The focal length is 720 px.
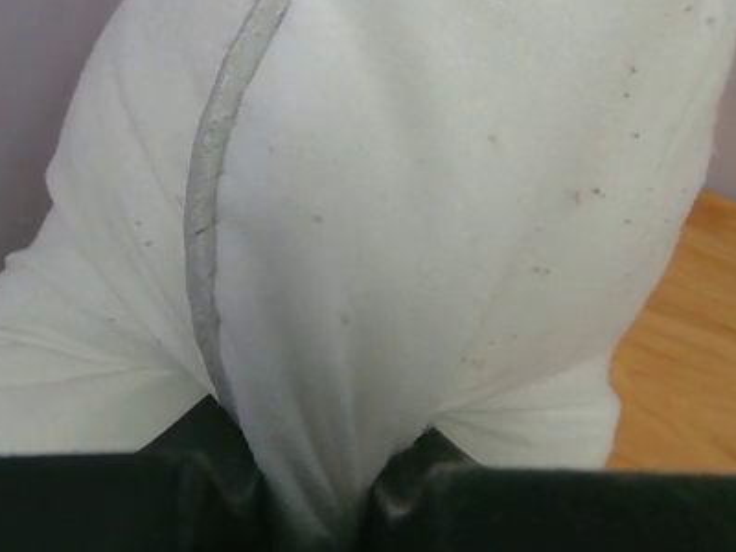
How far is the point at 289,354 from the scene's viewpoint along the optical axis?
7.7cm

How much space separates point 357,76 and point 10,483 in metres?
0.06

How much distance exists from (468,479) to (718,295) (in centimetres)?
47.5

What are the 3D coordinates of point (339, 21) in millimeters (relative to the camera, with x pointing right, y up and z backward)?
(-3, 28, -78)

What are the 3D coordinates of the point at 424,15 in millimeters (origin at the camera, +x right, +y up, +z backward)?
(6, 28, -78)

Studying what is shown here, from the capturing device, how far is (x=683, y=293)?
457 mm

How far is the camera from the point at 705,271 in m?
0.47

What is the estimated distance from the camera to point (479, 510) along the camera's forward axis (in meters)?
0.03

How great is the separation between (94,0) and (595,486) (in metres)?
0.29

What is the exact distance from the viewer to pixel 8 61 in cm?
23.8

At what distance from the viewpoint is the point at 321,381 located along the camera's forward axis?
0.08 m

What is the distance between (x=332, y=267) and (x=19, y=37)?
8.47 inches

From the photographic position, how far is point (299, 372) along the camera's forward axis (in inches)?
3.03

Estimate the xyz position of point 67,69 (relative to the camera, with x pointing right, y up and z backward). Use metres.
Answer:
(-0.119, 0.082, -0.274)

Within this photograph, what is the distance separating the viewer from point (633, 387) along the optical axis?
0.43 meters

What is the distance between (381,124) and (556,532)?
0.171 ft

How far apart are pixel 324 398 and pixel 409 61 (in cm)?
3.7

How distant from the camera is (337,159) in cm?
7.7
